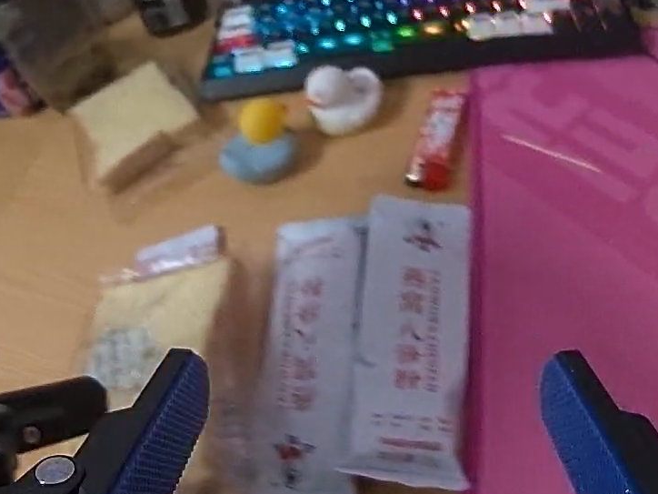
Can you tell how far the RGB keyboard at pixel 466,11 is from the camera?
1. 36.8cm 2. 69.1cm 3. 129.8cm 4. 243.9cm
1
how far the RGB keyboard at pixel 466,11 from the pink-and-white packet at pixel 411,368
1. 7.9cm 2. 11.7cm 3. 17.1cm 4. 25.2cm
4
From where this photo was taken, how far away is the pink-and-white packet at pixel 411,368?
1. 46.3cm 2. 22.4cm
2
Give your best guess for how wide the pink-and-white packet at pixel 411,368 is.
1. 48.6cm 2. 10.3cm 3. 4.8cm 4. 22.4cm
3
